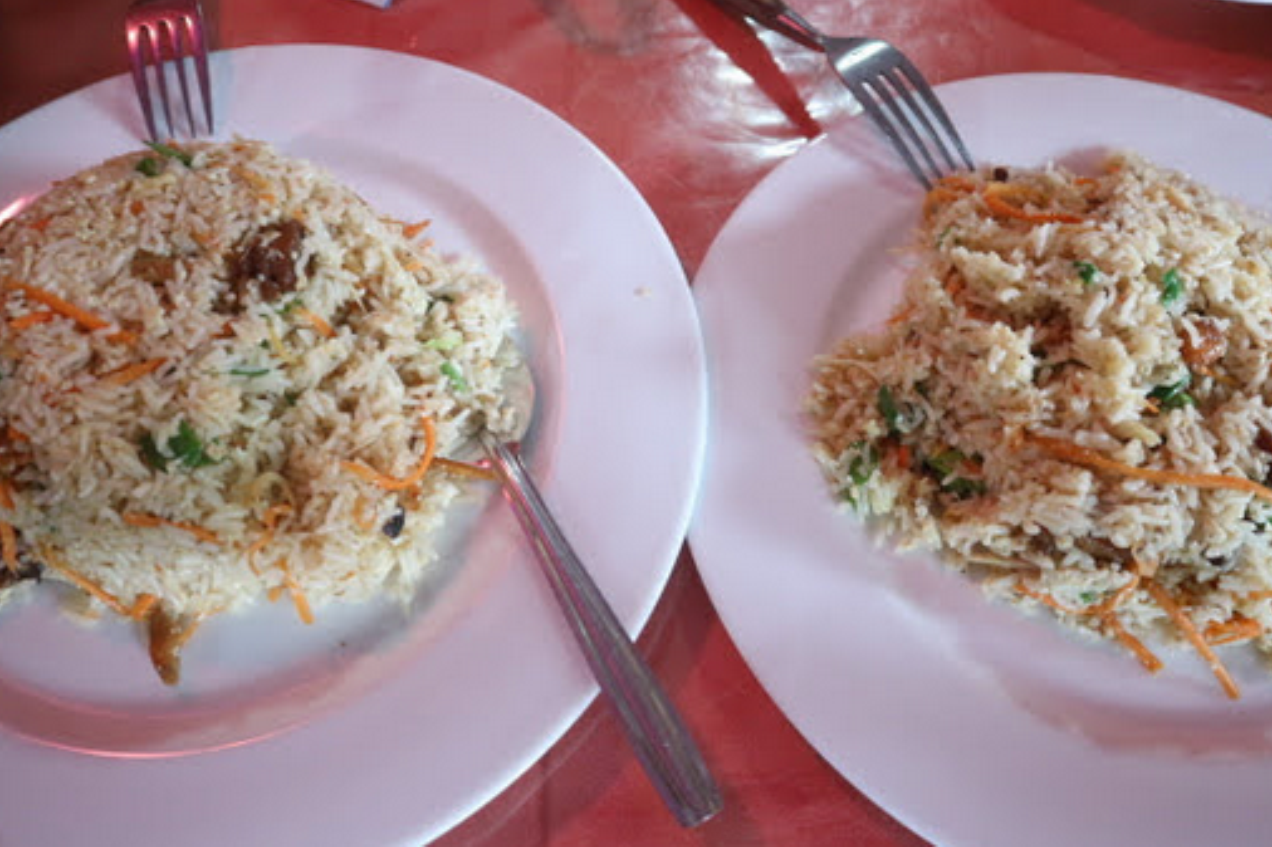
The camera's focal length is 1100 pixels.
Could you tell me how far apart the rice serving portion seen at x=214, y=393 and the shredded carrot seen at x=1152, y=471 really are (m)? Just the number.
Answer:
0.243
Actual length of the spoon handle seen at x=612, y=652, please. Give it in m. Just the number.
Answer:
0.109
